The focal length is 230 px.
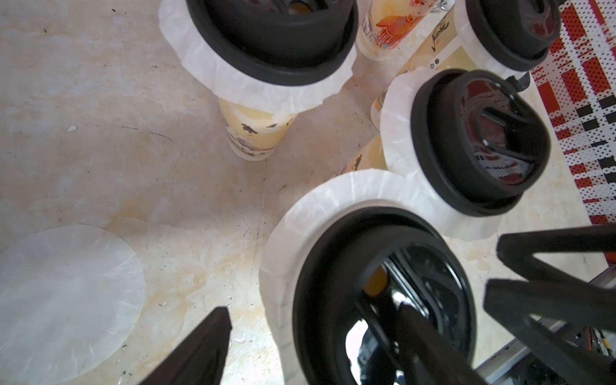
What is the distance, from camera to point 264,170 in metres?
0.278

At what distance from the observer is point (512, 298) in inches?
3.77

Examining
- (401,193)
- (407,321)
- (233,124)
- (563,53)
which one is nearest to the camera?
(407,321)

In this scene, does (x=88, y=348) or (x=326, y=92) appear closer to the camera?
(x=326, y=92)

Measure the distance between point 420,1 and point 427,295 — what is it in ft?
1.020

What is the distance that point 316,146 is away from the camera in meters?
0.304

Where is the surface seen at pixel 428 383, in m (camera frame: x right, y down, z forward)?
(0.038, 0.056, 0.074)

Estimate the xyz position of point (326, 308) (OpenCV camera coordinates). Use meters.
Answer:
(0.007, 0.041, 0.088)

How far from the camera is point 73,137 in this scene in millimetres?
227

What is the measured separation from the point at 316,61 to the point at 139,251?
0.760 feet

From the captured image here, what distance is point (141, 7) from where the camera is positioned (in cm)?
26.7

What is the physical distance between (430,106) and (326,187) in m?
0.078

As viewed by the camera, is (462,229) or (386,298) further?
(462,229)

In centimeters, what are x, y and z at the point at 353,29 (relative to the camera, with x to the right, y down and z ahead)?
(2.4, -8.2, 12.3)

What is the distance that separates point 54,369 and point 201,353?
22.7cm

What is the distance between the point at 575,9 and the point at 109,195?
0.877 metres

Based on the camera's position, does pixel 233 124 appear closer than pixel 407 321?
No

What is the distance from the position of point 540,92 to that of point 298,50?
73.8cm

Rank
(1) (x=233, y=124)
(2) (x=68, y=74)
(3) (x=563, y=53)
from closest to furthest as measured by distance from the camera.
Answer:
(1) (x=233, y=124) → (2) (x=68, y=74) → (3) (x=563, y=53)

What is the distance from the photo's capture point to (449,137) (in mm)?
119

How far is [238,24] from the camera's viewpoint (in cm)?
9.7

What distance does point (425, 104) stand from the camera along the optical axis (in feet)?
0.422

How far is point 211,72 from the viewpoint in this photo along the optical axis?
10.9 centimetres
